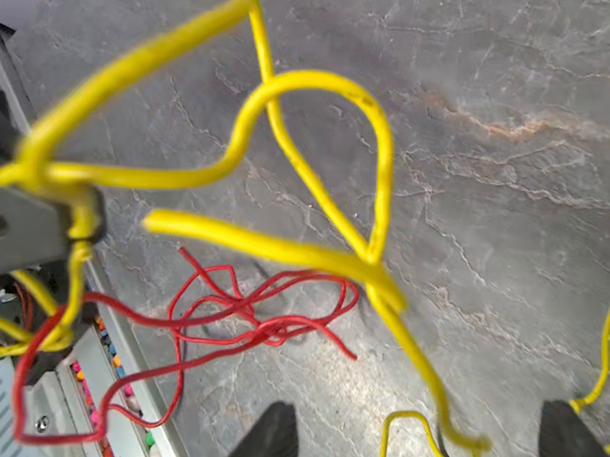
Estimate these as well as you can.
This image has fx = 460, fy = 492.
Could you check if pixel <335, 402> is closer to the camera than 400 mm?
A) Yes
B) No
A) Yes
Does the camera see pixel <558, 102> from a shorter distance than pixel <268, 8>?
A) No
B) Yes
B) Yes
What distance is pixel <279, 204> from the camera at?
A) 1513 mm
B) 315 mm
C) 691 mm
B) 315 mm
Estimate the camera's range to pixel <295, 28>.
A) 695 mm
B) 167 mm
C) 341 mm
C) 341 mm
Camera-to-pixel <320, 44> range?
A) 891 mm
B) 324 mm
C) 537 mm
B) 324 mm
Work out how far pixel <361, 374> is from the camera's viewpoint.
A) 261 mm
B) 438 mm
A) 261 mm
